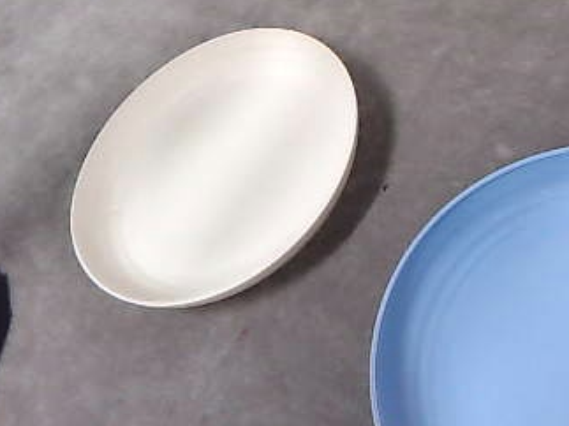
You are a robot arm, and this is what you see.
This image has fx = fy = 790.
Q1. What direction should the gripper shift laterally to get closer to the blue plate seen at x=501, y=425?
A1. Right

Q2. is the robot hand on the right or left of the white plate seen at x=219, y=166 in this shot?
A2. Right

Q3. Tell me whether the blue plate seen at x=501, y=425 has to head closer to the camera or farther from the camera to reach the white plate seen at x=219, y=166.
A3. Farther

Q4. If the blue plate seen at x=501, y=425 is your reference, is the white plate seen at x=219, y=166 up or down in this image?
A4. Up

